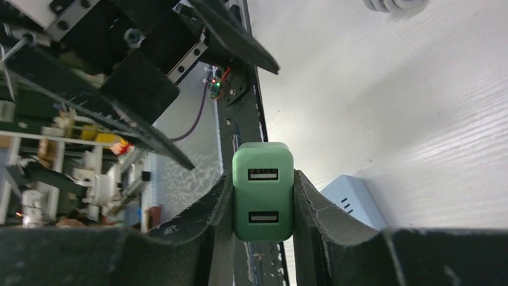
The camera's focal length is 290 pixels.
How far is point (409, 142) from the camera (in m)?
0.267
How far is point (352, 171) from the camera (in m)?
0.310
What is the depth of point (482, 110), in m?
0.225
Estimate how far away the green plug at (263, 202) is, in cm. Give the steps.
Actual size ≈ 4.1 cm
Edge pixels: (263, 142), (263, 240)
Size in pixels = 240 - 142 = 98 px
Distance from the camera = focal length · actual size / size in pixels = 290 · 4.1 / 98 = 12.1 cm
